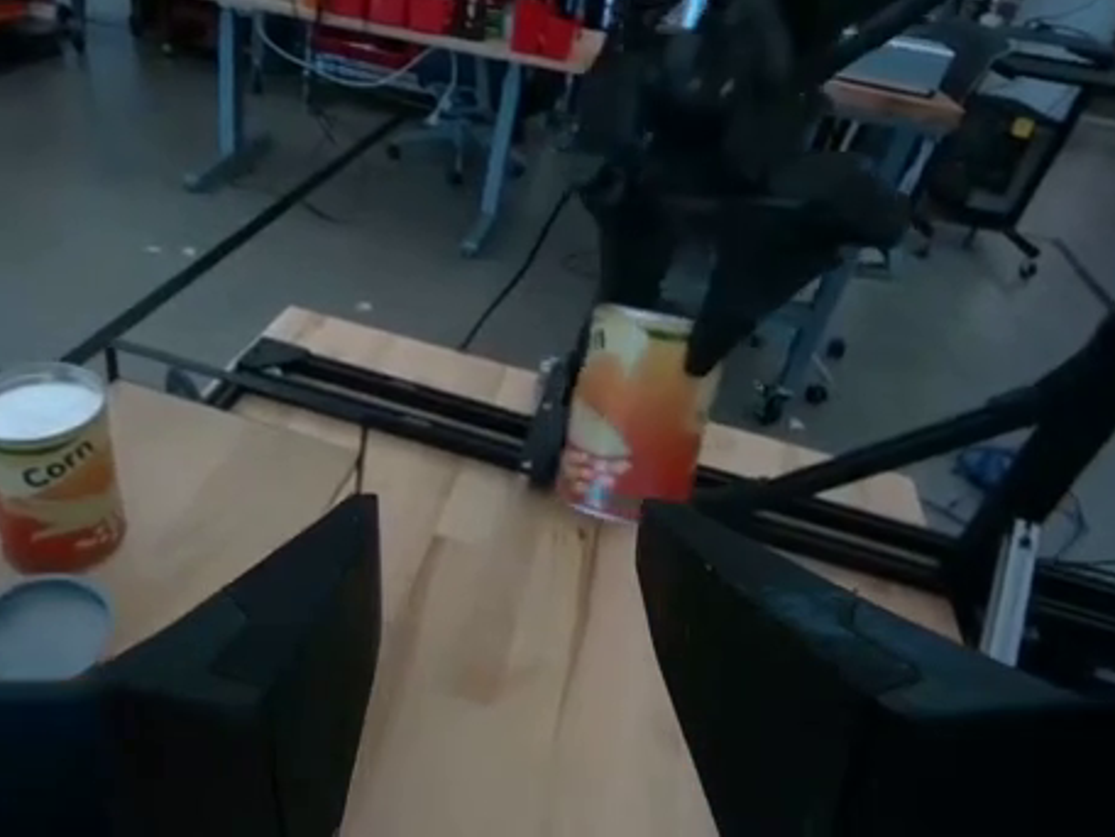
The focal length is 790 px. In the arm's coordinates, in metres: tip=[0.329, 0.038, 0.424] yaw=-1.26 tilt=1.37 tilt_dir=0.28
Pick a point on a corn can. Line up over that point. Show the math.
Corn can: at (45, 466)
Going straight down, the gripper lands: below the picture
Offset right in the picture: about -0.188 m
Offset up in the picture: about 0.236 m
Picture right, in the arm's axes = (cos(yaw), sin(yaw)) = (cos(-1.26), sin(-1.26)) = (0.306, -0.952)
Picture up, in the arm's axes = (-sin(yaw), cos(yaw)) = (0.952, 0.306)
Move = offset right * picture right + offset up * picture up = -0.188 * (0.306, -0.952) + 0.236 * (0.952, 0.306) = (0.167, 0.251) m
Target = tip + move = (0.329, 0.038) + (0.167, 0.251) = (0.496, 0.289) m
Distance to move = sqrt(0.167^2 + 0.251^2) = 0.301 m
Lined up before moving (within 0.02 m)? 0.301 >= 0.02, so no
